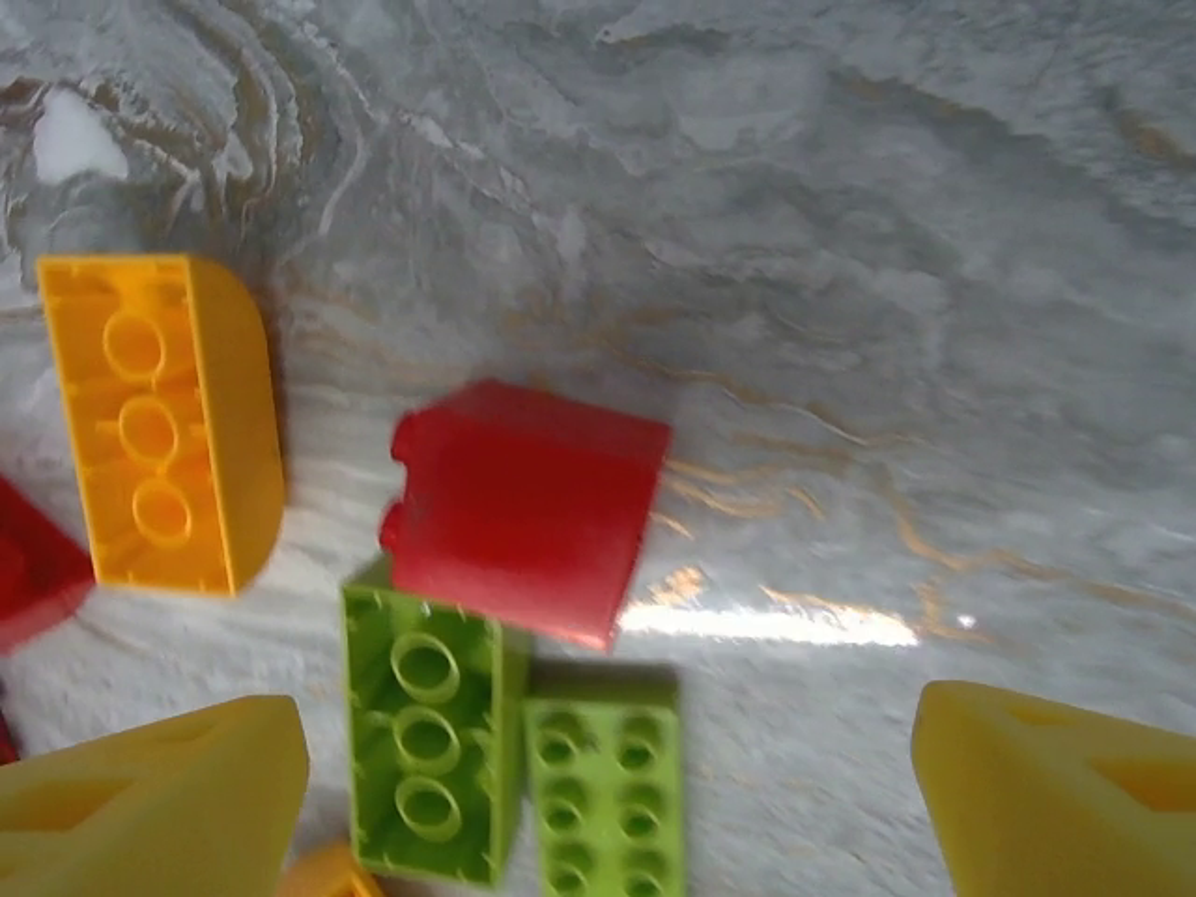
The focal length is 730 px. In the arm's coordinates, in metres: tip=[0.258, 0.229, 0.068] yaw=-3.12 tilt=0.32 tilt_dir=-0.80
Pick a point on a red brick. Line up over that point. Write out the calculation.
Red brick: at (529, 505)
Where the gripper would land: (665, 570)
Error right in the image ≈ -0.017 m
Error up in the image ≈ 0.022 m
Image right, in the arm's axes = (cos(yaw), sin(yaw)) = (cos(-3.12), sin(-3.12)) = (-1.000, -0.022)
Image up, in the arm's axes = (-sin(yaw), cos(yaw)) = (0.022, -1.000)
Move = error right · image right + error up · image up = -0.017 · (-1.000, -0.022) + 0.022 · (0.022, -1.000) = (0.017, -0.022) m
Target = tip + move = (0.258, 0.229) + (0.017, -0.022) = (0.275, 0.207) m
Length of the move = √(0.017² + (-0.022)²) = 0.028 m
Lined up before the move (within 0.02 m)? 0.028 ≥ 0.02, so no
